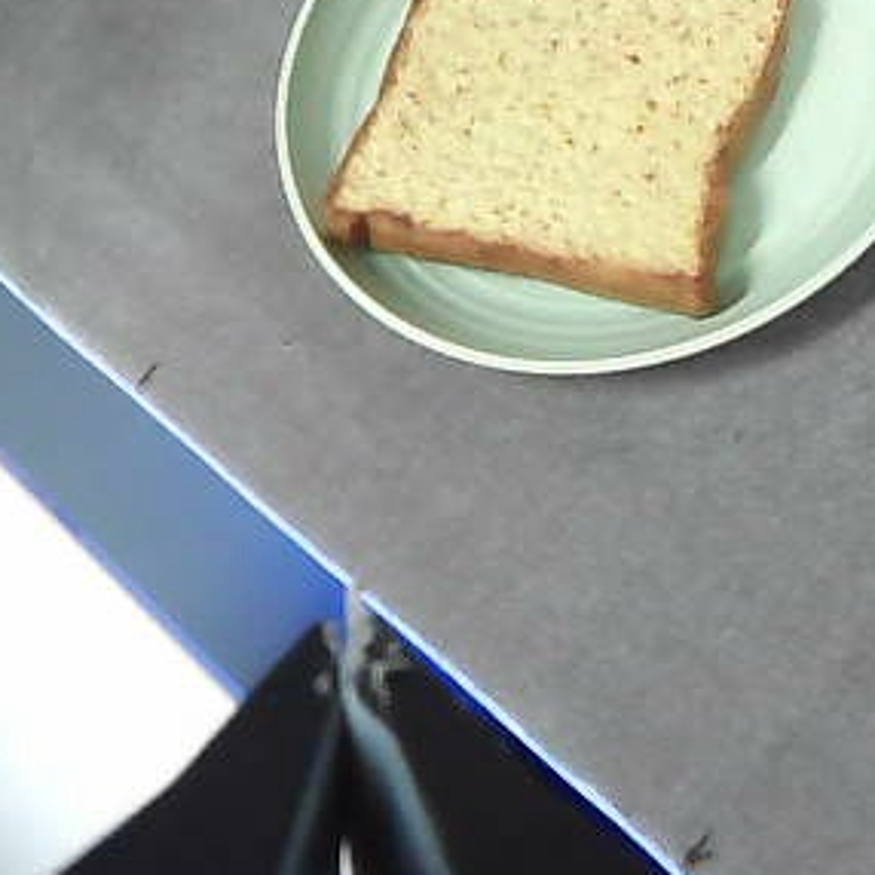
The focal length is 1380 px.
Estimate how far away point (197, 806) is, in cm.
9.3
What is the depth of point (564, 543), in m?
0.38
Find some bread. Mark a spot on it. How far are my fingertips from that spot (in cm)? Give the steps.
Where the fingertips would meet: pixel (350, 656), depth ≈ 13.4 cm
Bread: pixel (588, 50), depth ≈ 40.1 cm
Forward = object depth - fingertip depth = 40.1 - 13.4 = 26.7 cm
Right of the fingertips ≈ 6.9 cm
Down from the fingertips ≈ -12.5 cm
Distance = √(forward² + right² + down²) = √(26.7² + 6.9² + (-12.5)²) = 30.3 cm
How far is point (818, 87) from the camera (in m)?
0.39
